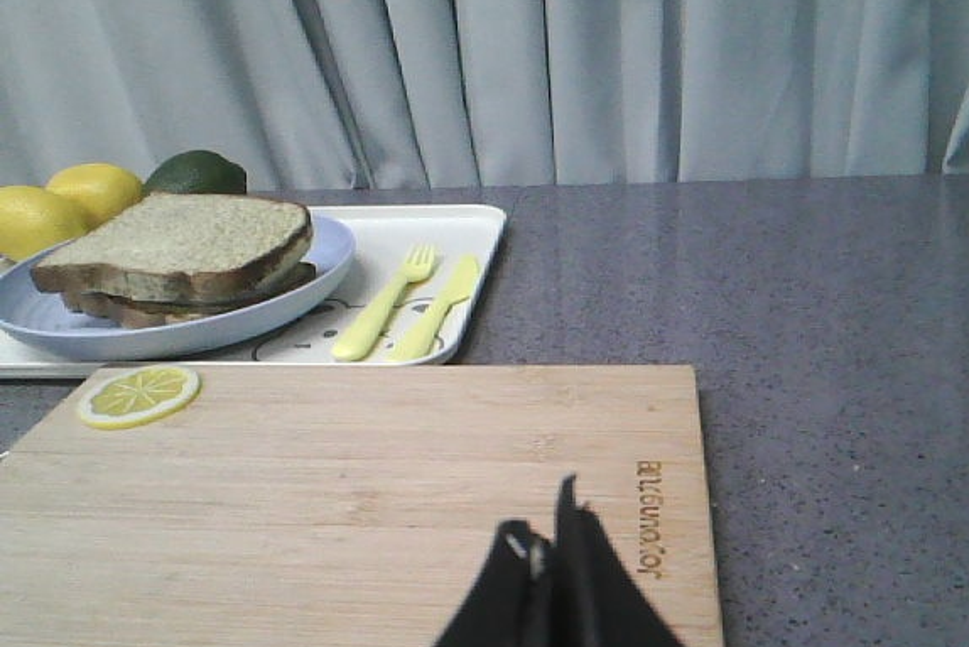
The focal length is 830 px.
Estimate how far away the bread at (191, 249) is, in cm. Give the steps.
True span: about 15.0 cm
Endpoints: (63, 246), (305, 252)
Apparent span = sqrt((305 - 63)^2 + (252 - 246)^2) = 242 px
Depth = focal length * true span / apparent span = 830 * 15.0 / 242 = 51.4 cm
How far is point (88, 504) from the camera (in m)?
0.36
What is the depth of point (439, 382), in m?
0.43
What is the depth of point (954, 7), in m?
0.67
